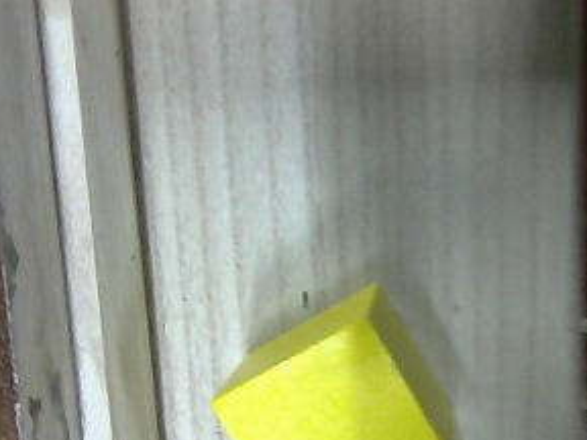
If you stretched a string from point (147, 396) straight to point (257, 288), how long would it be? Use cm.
4.7 centimeters

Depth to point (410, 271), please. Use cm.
29.1 centimeters

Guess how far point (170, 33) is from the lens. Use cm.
28.6 centimeters

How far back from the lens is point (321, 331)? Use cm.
27.0 centimeters

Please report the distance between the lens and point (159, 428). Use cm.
30.9 centimeters

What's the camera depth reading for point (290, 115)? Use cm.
28.6 centimeters

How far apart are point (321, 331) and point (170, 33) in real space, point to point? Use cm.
9.6 centimeters

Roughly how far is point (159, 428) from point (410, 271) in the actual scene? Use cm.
9.4 centimeters

